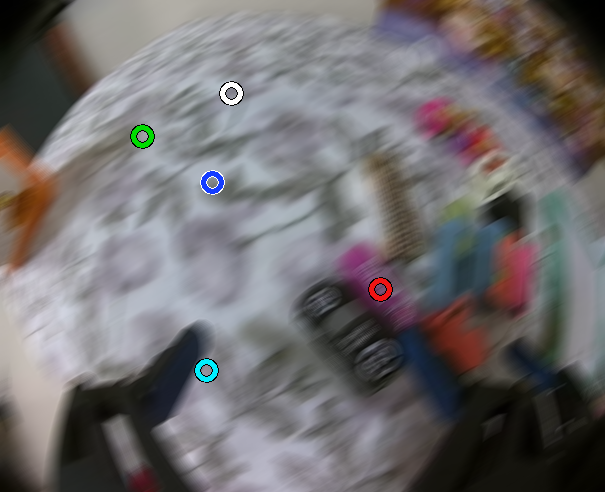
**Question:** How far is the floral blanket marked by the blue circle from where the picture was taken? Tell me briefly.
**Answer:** Around 15.6 cm.

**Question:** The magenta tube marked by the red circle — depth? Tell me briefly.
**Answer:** Maybe 13.0 cm.

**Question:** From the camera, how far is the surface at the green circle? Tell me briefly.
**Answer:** 17.0 cm.

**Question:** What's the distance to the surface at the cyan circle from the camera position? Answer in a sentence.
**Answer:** It's roughly 12.4 cm from the lens.

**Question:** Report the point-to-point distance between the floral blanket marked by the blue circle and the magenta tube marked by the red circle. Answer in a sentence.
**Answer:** It's about 13.8 cm.

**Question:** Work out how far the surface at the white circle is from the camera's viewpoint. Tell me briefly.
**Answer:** Around 18.2 cm.

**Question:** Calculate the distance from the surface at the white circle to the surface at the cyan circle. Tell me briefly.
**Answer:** Roughly 24.3 cm.

